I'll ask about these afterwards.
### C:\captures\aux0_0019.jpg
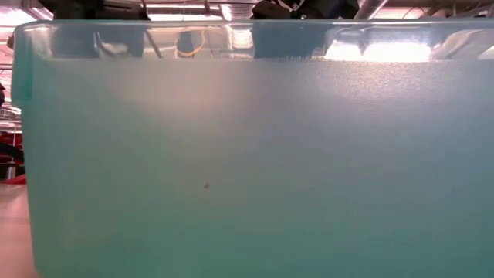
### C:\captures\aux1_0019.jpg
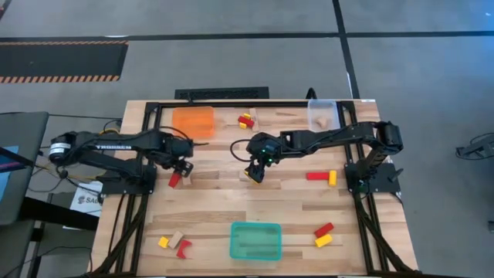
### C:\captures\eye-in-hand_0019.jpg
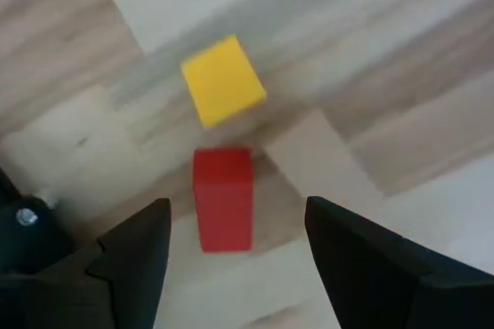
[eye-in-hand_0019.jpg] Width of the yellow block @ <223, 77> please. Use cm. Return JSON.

{"result_cm": 3.0}

